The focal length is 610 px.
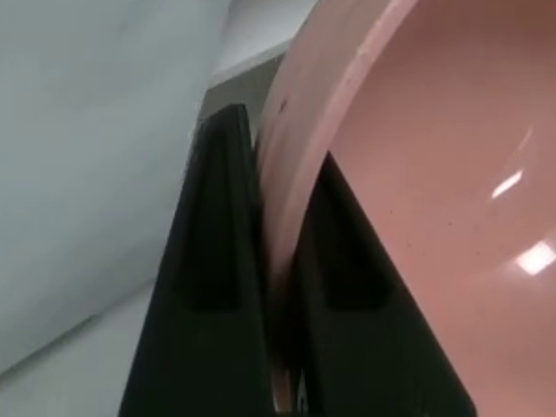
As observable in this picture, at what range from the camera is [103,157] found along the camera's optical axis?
38.7cm

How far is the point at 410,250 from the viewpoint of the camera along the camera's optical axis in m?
0.173

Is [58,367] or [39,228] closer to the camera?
[39,228]

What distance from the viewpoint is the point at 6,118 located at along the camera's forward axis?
11.62 inches

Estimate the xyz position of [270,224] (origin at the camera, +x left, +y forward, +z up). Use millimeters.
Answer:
(1, 95, -2)

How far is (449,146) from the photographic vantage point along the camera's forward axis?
168 mm

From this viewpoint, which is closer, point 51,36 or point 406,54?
point 406,54

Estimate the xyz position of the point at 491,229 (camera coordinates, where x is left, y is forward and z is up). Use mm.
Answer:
(-60, 180, -6)

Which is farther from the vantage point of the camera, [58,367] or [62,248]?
[58,367]

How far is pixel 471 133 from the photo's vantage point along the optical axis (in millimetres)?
169

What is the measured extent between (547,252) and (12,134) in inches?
10.00

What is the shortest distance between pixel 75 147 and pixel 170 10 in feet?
0.336

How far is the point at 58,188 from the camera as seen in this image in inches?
14.95

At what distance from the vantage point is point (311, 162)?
0.294 ft

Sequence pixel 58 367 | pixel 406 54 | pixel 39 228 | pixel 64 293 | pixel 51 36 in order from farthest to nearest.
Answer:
pixel 58 367, pixel 64 293, pixel 39 228, pixel 51 36, pixel 406 54

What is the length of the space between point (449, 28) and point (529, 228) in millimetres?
65

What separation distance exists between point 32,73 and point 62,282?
0.808ft

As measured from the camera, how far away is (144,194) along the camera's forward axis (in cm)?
47.2

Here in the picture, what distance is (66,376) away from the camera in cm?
71.2

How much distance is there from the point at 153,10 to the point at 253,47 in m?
0.201

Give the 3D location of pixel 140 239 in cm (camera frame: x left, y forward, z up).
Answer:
(12.3, 54.0, -2.7)

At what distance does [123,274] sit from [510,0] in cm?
48.2

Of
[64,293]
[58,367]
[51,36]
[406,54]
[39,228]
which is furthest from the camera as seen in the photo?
[58,367]
